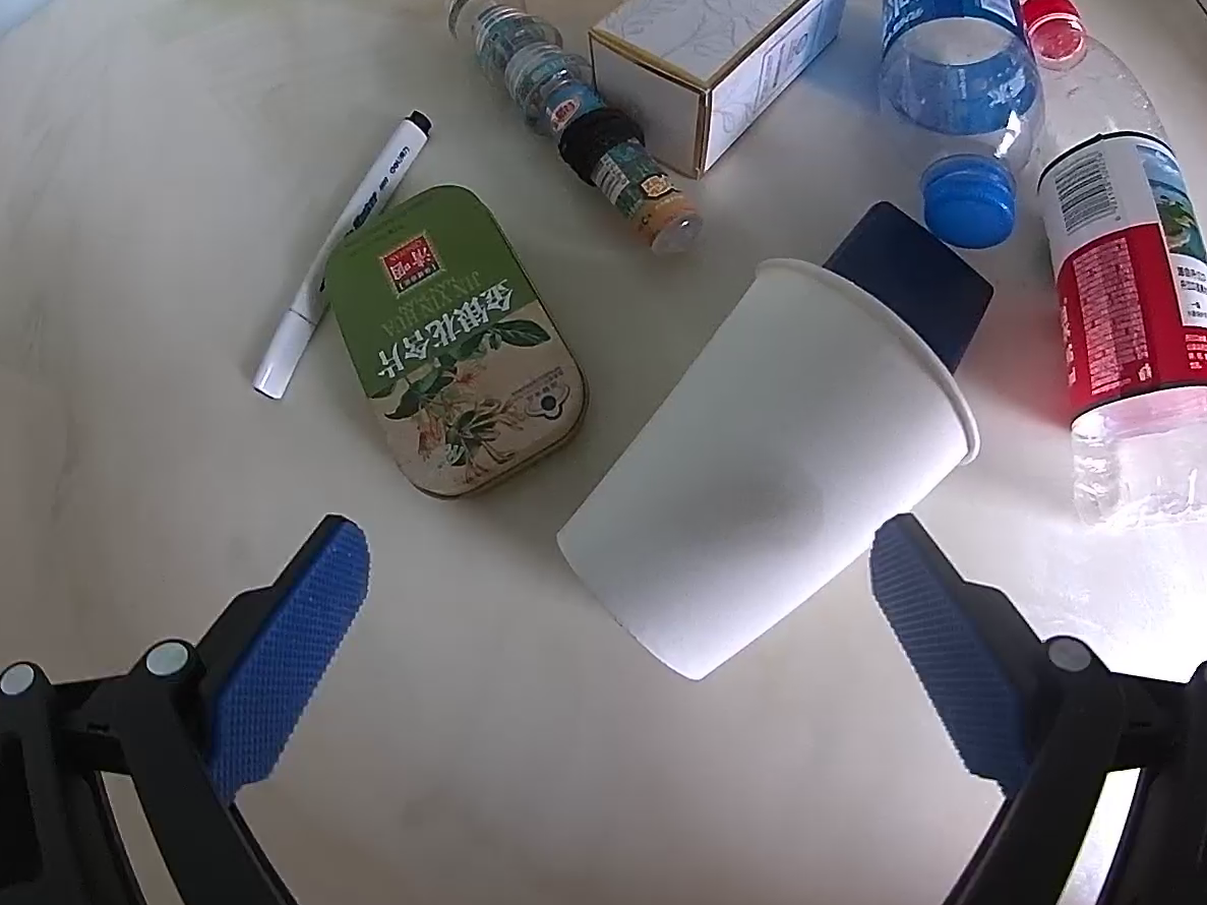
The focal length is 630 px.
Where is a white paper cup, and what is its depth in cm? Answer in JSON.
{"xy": [772, 467], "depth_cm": 13.0}
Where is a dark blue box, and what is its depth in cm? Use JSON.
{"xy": [914, 284], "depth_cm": 17.7}
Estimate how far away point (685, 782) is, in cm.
15.2
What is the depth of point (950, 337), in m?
0.17
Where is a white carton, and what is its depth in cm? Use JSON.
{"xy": [731, 40], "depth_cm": 17.4}
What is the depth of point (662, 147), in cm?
20.5
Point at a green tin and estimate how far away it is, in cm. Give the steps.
Location: (446, 345)
Opposite edges: (363, 391), (537, 292)
Apparent size = sqrt((537 - 363)^2 + (391 - 292)^2) = 200 px
True size ≈ 5.9 cm
Depth = focal length * true size / apparent size = 630 * 5.9 / 200 = 18.6 cm
